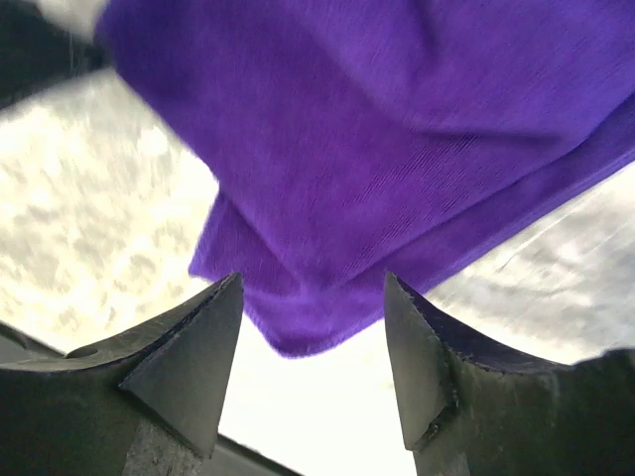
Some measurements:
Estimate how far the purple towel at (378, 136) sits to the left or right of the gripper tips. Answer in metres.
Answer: About 0.030 m to the right, I think.
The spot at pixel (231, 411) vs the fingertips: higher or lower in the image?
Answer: The spot at pixel (231, 411) is lower in the image.
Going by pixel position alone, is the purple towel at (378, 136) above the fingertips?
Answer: Yes.
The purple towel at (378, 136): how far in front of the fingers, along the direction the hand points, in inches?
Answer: 2.9 in in the pointing direction.
